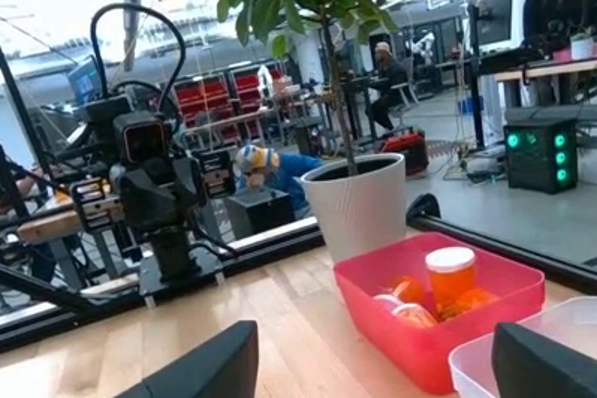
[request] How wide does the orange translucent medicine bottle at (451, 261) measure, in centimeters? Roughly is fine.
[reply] 4
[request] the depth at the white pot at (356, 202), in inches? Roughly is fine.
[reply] 23
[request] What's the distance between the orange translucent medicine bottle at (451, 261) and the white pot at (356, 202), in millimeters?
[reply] 155
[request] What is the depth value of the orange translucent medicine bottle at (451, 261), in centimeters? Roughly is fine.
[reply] 46
